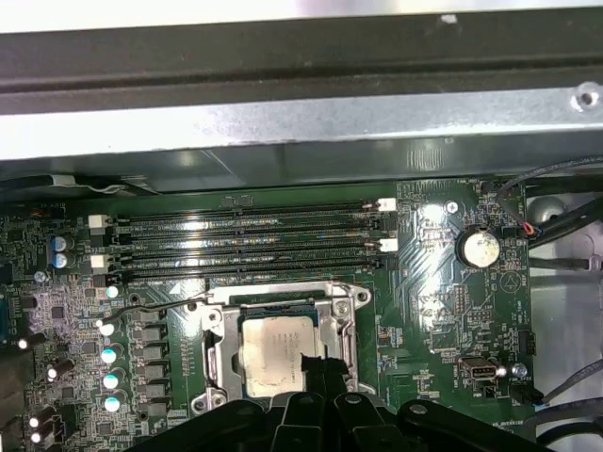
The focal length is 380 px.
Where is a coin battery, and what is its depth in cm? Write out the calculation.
Location: (478, 248)
Opposite edges: (455, 247), (499, 247)
Size in pixels = 499 - 455 = 44 px
Real size ≈ 2.4 cm
Depth = focal length × real size / size in pixels = 380 × 2.4 / 44 = 20.7 cm
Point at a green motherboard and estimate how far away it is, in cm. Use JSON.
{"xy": [434, 310], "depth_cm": 21.2}
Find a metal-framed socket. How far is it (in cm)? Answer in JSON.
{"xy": [220, 354], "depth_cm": 20.3}
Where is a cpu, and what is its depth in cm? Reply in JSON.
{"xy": [268, 354], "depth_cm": 20.2}
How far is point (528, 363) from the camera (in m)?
0.213
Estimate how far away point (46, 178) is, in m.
0.158
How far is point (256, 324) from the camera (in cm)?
20.2
